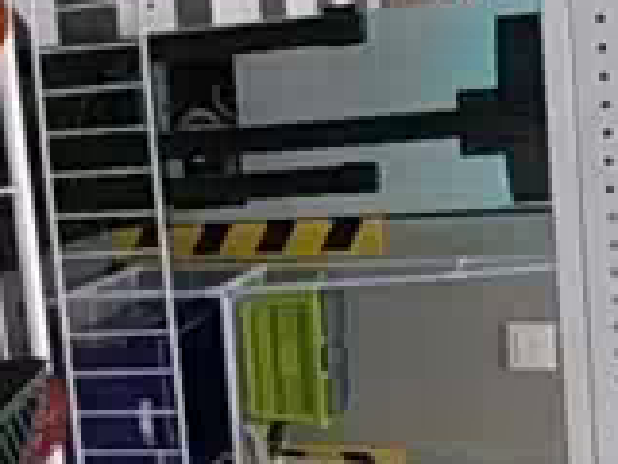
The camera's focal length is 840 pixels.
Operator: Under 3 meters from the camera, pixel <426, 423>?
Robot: Yes.
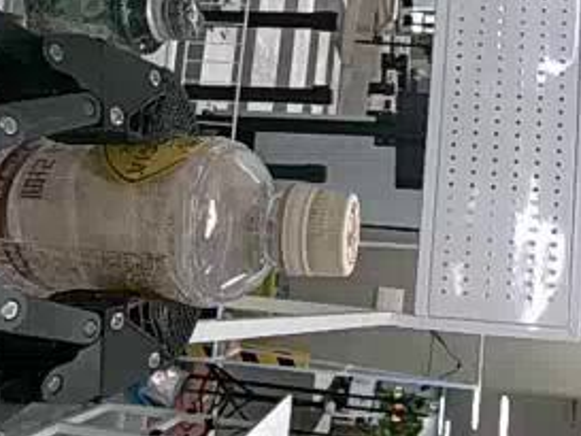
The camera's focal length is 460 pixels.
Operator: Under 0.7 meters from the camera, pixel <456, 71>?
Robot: Yes.
